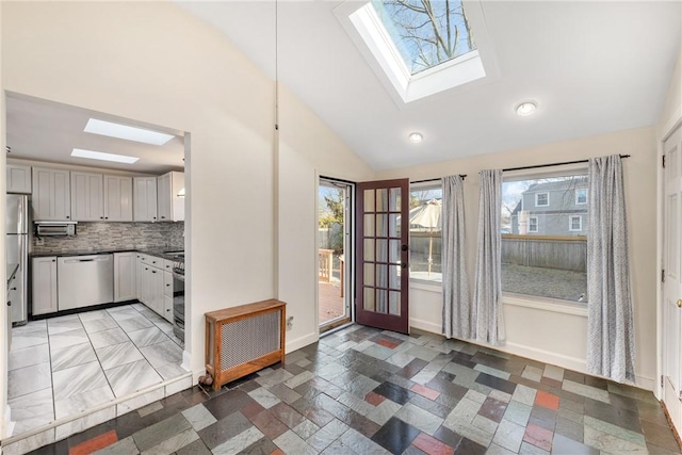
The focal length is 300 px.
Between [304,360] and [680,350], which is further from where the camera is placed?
[304,360]

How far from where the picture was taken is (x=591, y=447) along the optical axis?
1913 mm

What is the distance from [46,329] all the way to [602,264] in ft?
20.2

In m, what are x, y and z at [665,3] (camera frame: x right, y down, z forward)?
(1.97, -1.36, 1.81)

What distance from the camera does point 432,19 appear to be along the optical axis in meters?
2.58

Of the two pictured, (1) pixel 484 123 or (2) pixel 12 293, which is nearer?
(1) pixel 484 123

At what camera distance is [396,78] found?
2980mm

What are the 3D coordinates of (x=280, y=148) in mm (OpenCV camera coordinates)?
(-653, -855, 3229)

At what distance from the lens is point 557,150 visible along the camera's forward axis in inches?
118

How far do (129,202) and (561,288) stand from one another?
625 cm

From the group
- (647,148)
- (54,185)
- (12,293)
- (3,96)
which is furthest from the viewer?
(54,185)

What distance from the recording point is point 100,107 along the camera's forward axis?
2102 millimetres

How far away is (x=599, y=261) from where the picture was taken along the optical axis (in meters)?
2.68

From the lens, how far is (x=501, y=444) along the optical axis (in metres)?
1.92

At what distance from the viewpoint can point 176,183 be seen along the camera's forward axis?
15.6 feet

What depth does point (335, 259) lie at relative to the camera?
6316mm

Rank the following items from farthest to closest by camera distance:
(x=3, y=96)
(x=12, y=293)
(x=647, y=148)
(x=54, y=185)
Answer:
(x=54, y=185)
(x=12, y=293)
(x=647, y=148)
(x=3, y=96)

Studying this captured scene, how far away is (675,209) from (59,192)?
6947 mm

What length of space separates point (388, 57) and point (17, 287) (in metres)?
5.25

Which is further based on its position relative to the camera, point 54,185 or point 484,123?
point 54,185

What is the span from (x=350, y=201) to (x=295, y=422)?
287cm

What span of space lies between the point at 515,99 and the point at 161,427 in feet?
12.7

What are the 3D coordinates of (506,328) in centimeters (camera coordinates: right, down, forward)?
(184, 112, 330)
